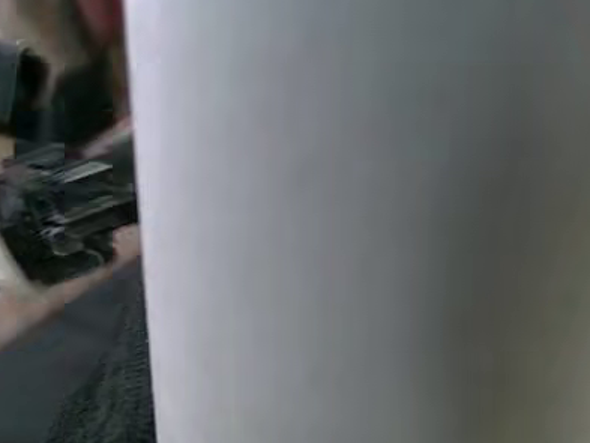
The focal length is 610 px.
[request] how far away is the surface at (544,60) from the camera in this shot
[reply] 1.6 inches.
[request] Taking 0.93 inches as the threshold, is the surface at (134,23) beyond it from the camera? Yes or no?
[reply] Yes.
[request] What is the distance between the camera and the surface at (213,219)?
[reply] 2.0 inches.
[request] What's the camera's distance to the surface at (323,349)?
[reply] 1.9 inches.
[request] The surface at (272,171) — depth?
[reply] 1.8 inches.
[request] how far is the surface at (421,374) from the surface at (272,171) in real life
[reply] 0.8 inches.
